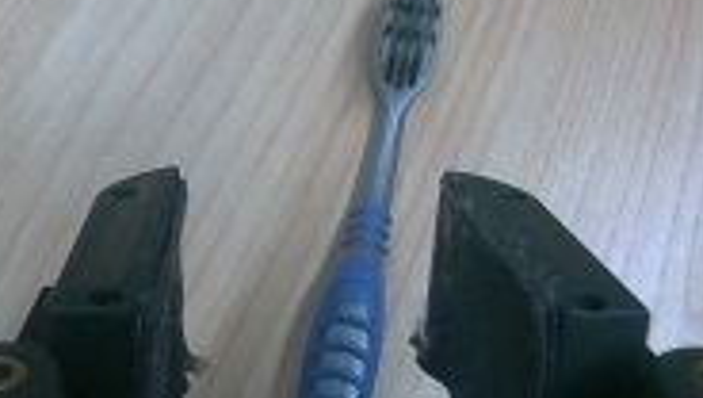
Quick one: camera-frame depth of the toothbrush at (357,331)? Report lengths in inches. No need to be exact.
6 in
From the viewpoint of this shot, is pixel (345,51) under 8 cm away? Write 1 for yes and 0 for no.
0
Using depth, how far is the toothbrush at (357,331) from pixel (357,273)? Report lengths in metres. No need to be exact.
0.01 m
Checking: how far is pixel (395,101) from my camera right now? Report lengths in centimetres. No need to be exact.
17 cm
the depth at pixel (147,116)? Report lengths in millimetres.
169 mm
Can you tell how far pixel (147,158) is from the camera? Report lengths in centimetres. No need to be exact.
17 cm
